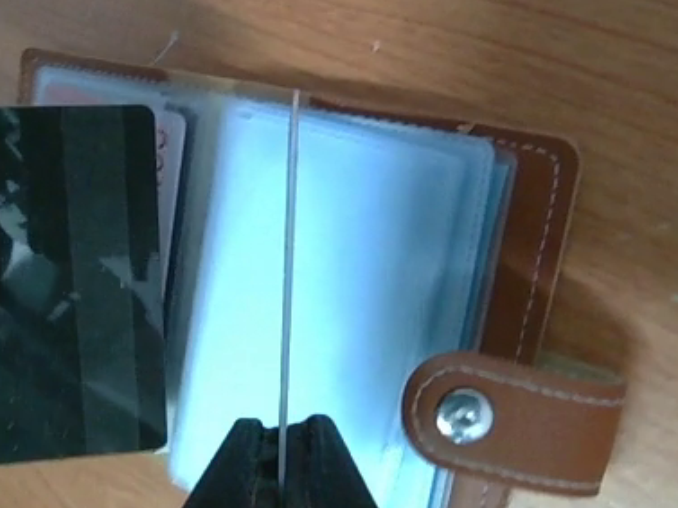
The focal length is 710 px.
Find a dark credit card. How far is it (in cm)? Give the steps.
Pixel: (40, 190)
Edges: (21, 108), (38, 459)
Size in pixels = sqrt((38 - 21)^2 + (459 - 108)^2) = 351 px
True size: about 8.0 cm
Distance = focal length * true size / size in pixels = 710 * 8.0 / 351 = 16.2 cm
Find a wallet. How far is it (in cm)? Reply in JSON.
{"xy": [432, 218], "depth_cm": 13.7}
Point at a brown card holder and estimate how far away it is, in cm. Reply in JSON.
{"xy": [556, 408], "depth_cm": 12.1}
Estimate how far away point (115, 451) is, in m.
0.164
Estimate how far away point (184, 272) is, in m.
0.171
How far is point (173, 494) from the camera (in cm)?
19.3
